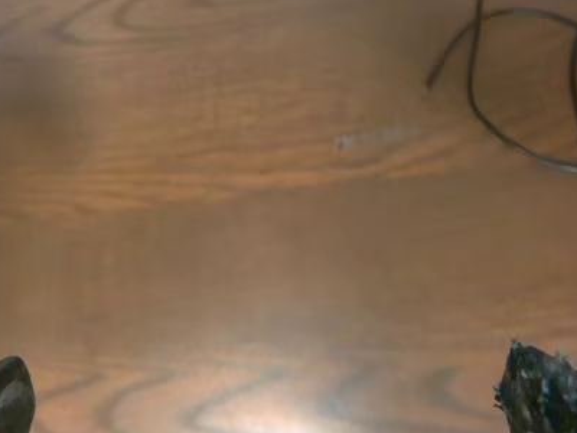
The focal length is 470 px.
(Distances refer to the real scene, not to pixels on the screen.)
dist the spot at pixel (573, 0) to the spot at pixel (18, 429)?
about 56.3 cm
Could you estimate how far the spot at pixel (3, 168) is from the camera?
about 56.0 cm
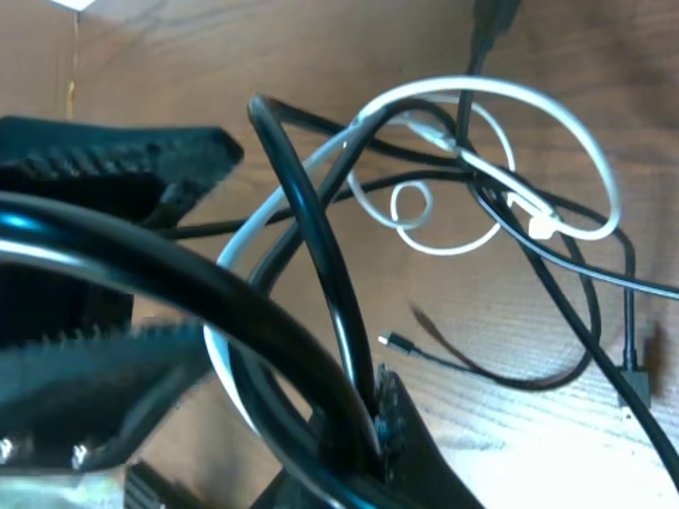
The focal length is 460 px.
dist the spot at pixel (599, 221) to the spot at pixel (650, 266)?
about 3.7 cm
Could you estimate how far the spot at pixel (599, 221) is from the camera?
about 26.8 cm
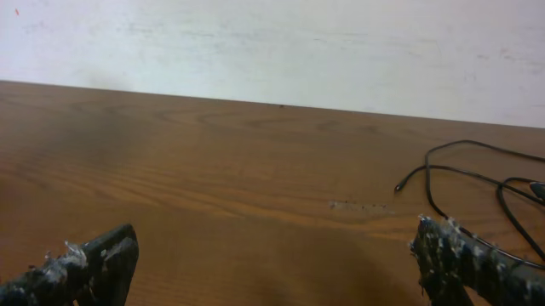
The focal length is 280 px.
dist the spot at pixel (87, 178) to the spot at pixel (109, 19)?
about 39.1 cm
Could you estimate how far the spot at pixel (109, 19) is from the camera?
about 58.8 cm
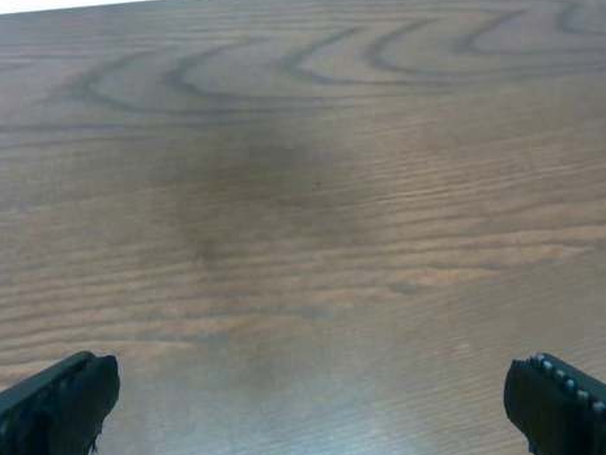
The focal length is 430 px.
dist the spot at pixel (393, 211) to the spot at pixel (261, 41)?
about 22.1 cm
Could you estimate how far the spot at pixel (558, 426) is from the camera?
about 7.8 cm
